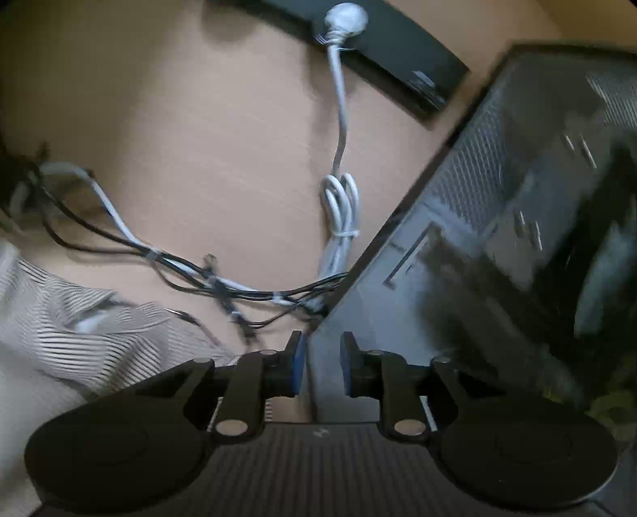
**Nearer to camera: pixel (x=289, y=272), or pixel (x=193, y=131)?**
pixel (x=193, y=131)

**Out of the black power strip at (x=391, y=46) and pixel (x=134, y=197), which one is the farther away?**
pixel (x=134, y=197)

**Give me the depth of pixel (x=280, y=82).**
0.288 m

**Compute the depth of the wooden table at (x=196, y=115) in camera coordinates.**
0.292 m

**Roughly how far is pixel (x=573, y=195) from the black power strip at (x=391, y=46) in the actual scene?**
0.230 m

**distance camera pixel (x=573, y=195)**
0.145 m

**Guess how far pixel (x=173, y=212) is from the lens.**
0.340 m

